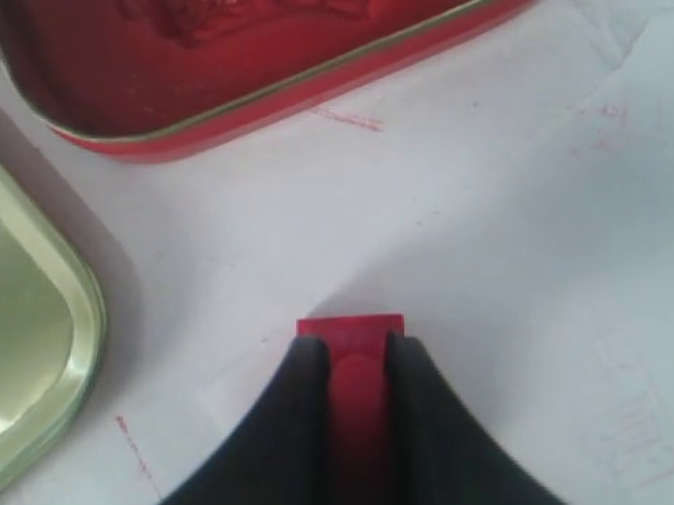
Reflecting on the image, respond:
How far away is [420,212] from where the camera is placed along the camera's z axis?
0.159 m

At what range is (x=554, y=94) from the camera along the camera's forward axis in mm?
163

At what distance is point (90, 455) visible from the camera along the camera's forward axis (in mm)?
150

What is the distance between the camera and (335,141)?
0.160m

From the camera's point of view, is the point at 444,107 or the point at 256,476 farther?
the point at 444,107

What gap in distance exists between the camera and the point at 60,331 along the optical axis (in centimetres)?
15.1

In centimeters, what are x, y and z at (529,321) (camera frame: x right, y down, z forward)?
(4.4, 1.6, 15.6)

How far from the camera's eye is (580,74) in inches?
6.46

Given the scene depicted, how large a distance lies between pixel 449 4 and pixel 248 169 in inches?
2.35

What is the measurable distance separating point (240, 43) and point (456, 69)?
0.052 m

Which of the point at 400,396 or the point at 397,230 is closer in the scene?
the point at 400,396

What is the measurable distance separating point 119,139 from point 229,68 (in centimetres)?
3.0

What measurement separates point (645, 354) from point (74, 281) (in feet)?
0.417

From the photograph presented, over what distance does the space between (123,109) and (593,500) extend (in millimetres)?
131

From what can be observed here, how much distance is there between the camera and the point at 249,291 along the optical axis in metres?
0.155

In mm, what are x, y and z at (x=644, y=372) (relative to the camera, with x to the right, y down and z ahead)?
(69, 27, 155)

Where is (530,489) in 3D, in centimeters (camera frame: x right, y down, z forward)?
(2.1, 2.5, 7.5)

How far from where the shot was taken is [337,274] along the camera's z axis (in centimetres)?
15.6

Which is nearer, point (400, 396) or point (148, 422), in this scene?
point (400, 396)

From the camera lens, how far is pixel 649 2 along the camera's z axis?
0.547 feet

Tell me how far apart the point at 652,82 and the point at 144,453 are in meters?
0.146
